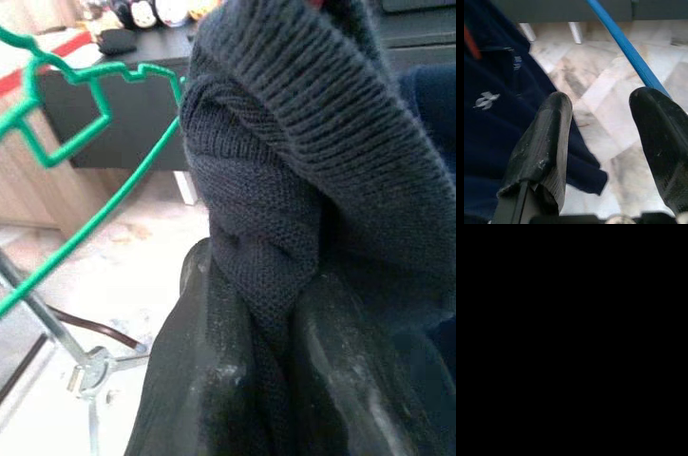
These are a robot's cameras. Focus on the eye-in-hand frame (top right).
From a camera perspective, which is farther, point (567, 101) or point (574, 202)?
point (574, 202)

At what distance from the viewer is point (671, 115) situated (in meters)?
0.07

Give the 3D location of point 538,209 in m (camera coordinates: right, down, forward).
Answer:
(-0.013, 0.035, 0.067)

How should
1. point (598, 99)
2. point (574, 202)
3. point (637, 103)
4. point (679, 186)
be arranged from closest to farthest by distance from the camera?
point (679, 186)
point (637, 103)
point (574, 202)
point (598, 99)

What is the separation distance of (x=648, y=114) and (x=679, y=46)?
40.24 inches

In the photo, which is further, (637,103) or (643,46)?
(643,46)

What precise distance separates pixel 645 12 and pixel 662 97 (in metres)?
0.92

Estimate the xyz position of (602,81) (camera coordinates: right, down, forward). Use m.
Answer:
(0.139, -0.155, 0.963)

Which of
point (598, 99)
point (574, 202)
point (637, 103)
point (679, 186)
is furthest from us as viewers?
point (598, 99)

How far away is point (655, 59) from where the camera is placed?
920 millimetres

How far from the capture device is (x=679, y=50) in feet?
2.96

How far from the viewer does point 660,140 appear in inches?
2.65

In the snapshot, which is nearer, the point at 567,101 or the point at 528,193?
the point at 528,193

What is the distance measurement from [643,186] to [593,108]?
401 millimetres

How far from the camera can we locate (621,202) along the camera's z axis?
0.66m

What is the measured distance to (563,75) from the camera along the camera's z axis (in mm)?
1060

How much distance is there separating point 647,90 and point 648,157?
1.18 inches

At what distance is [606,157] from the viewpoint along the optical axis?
765 mm

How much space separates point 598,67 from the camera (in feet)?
3.34

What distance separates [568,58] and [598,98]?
1.184 ft

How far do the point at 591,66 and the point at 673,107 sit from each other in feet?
3.27

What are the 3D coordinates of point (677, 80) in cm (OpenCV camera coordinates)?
(45.6, -14.1, 82.6)

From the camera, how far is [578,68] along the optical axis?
3.445ft
